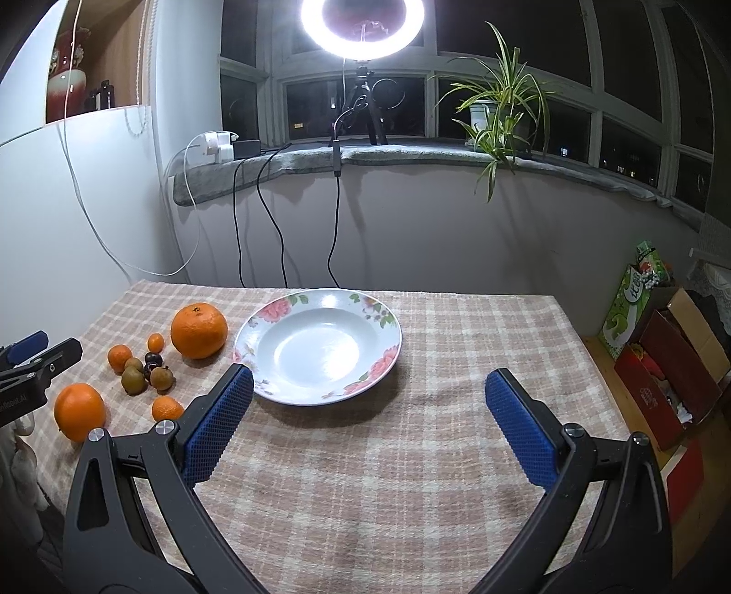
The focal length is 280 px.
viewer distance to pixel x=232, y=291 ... 16.9 inches
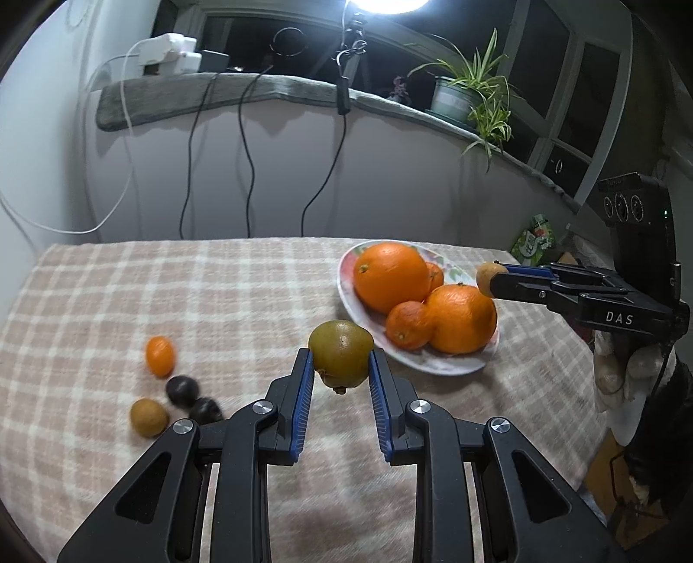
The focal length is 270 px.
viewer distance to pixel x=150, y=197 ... 14.4 inches
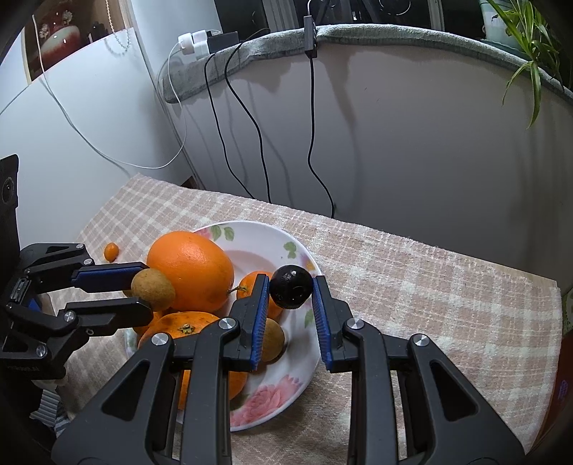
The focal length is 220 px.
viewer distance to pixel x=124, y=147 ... 16.4 inches
